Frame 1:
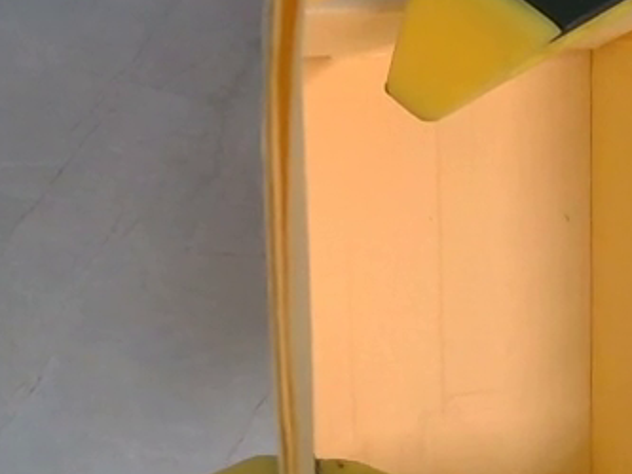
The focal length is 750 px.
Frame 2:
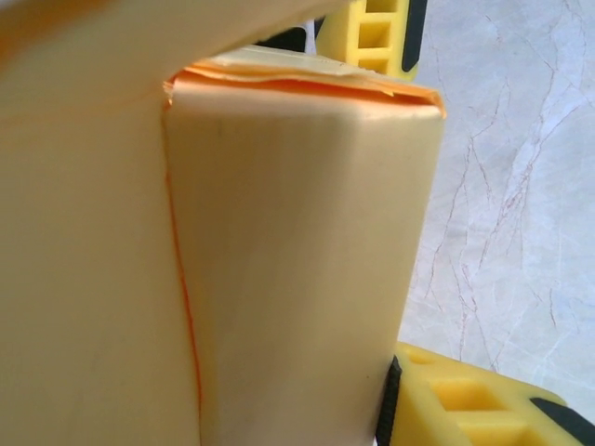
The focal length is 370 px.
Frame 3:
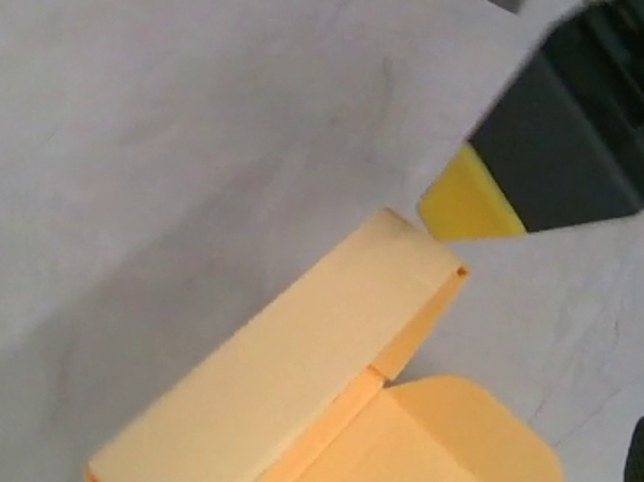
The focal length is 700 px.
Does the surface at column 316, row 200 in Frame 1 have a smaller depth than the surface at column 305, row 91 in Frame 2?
No
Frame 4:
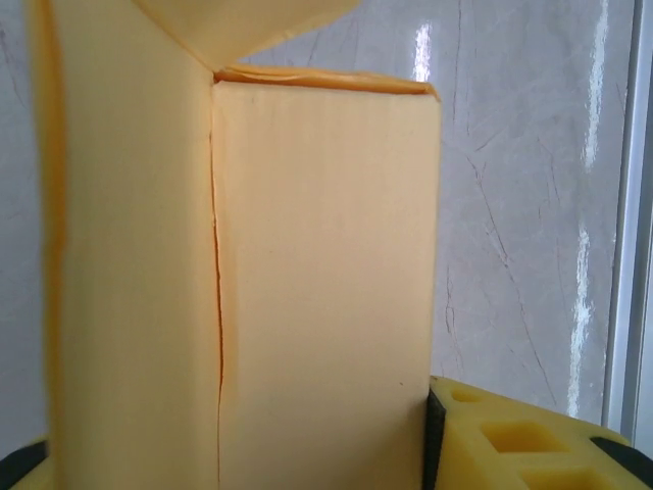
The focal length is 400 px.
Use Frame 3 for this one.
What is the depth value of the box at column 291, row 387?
Approx. 22.6cm
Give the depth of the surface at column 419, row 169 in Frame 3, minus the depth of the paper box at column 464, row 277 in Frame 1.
20.0cm
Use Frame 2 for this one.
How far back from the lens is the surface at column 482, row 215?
Approx. 21.1cm
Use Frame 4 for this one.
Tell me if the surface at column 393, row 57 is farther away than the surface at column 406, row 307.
Yes
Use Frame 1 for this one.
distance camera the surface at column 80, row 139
Approx. 30.1cm
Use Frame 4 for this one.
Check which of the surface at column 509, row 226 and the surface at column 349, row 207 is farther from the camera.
The surface at column 509, row 226
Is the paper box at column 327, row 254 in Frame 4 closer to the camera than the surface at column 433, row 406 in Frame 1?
Yes
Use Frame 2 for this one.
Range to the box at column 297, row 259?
Approx. 5.4cm
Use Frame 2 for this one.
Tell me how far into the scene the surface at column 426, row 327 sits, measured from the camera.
Approx. 20.2cm
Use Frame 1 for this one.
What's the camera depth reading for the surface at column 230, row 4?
Approx. 31.4cm
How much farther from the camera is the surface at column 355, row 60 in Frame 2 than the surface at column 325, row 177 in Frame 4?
4.8cm
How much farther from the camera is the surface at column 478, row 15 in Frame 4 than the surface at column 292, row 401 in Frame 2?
11.8cm
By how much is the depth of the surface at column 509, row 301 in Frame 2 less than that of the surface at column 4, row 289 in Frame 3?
13.2cm
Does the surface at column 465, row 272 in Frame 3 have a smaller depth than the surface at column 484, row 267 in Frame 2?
No
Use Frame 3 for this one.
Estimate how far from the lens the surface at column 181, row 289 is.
Approx. 34.7cm
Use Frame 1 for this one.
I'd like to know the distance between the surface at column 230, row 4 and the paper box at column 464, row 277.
Approx. 16.0cm
